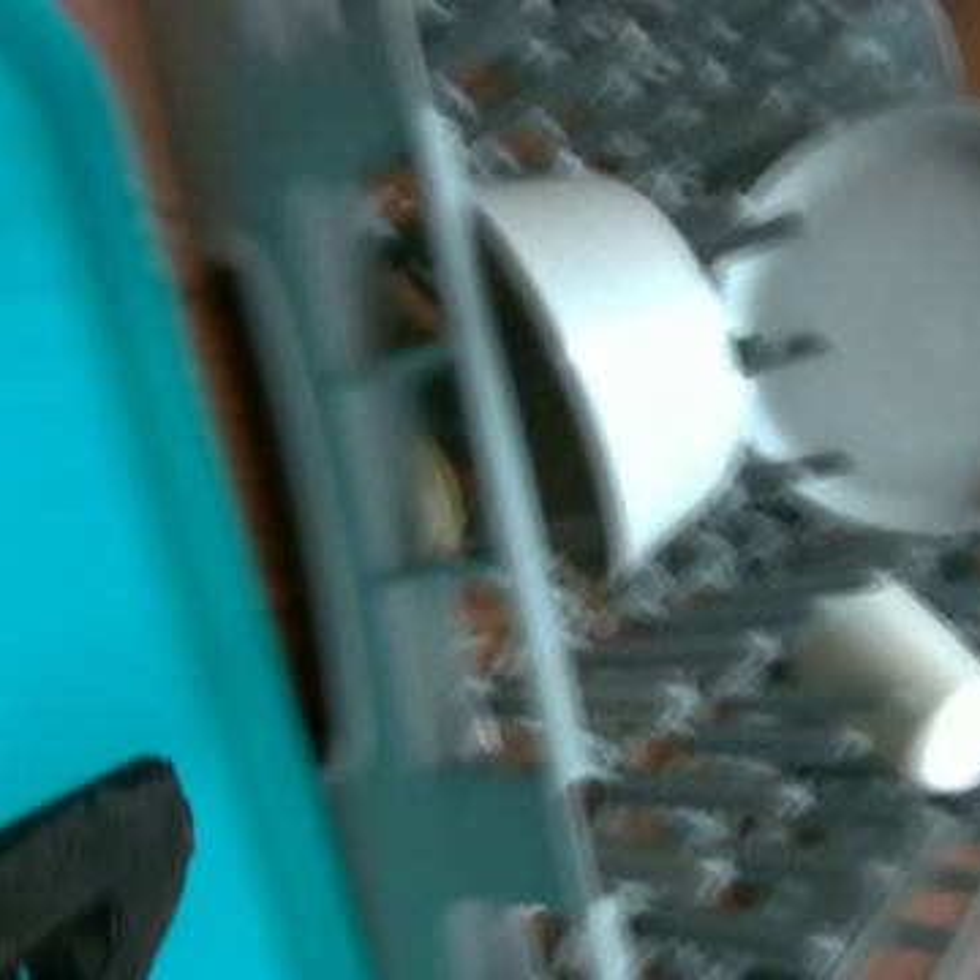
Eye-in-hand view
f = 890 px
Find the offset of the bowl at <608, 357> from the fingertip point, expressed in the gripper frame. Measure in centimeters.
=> My fingers reach the bowl at <608, 357> once I move 0.0 centimeters to the right, 1.1 centimeters up and 12.4 centimeters forward.
